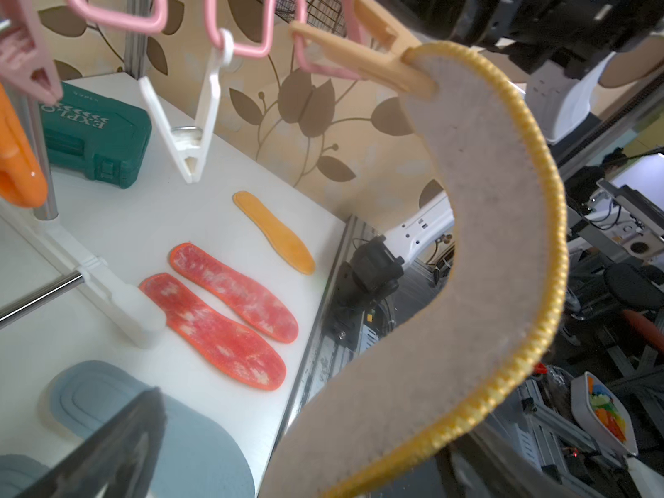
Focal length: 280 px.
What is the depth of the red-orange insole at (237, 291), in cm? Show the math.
True size ≈ 24.5 cm
Opposite edges: (176, 247), (297, 335)
Apparent size = √((297 − 176)² + (335 − 247)²) = 150 px
Depth = focal length × true size ÷ apparent size = 280 × 24.5 ÷ 150 = 45.7 cm
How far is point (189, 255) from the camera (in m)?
0.46
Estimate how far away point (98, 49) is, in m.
0.67
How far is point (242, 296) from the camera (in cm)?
46.1
